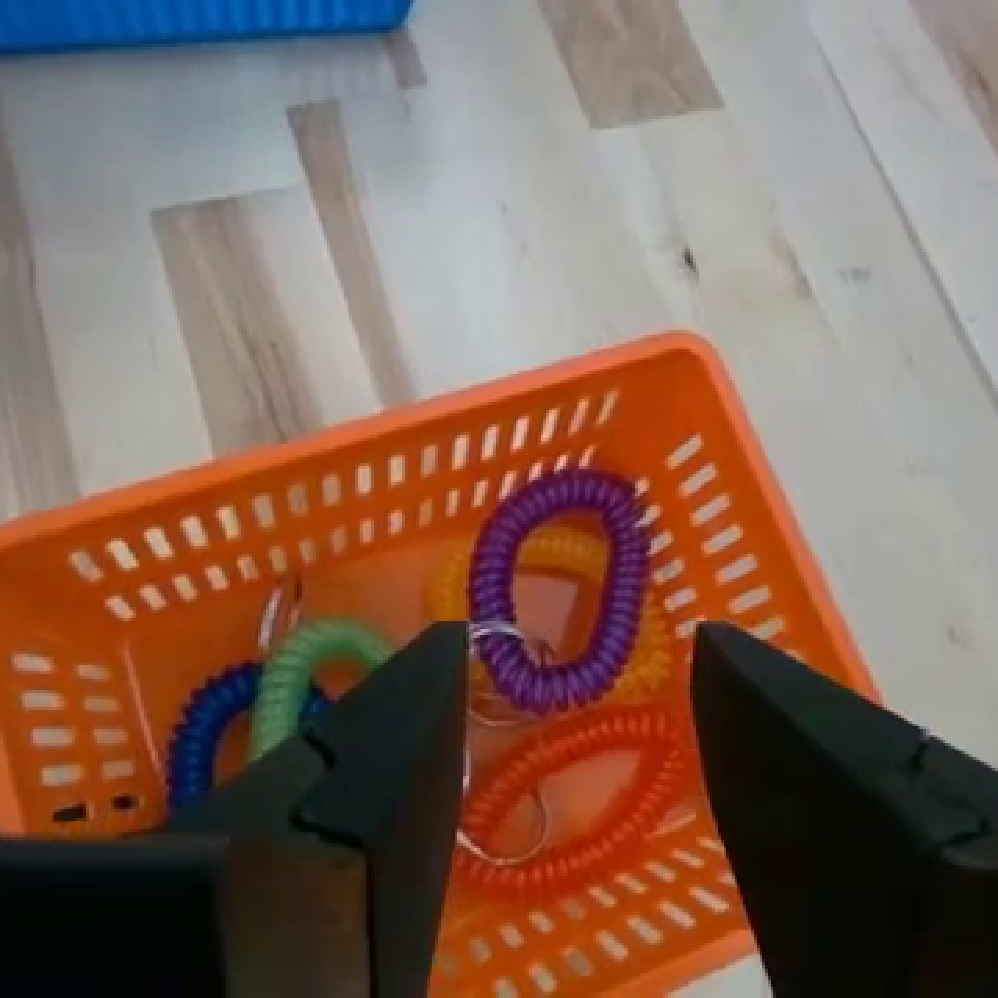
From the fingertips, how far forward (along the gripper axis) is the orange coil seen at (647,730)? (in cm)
Approximately 8.3 centimetres.
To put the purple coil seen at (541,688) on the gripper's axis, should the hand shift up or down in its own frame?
It's down in the gripper's frame.
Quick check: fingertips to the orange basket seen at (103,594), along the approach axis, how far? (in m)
Around 0.070 metres forward.
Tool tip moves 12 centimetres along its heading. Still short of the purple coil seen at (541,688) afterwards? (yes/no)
no
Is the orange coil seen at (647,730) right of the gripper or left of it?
Right.
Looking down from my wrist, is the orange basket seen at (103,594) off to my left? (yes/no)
yes
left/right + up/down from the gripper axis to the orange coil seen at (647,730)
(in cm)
Move the gripper 2.4 centimetres right and 6.8 centimetres down.
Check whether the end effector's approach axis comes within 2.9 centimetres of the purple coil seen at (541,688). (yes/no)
no
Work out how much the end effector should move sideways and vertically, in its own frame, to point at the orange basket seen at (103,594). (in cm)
Go 9.2 centimetres left and 2.7 centimetres down.
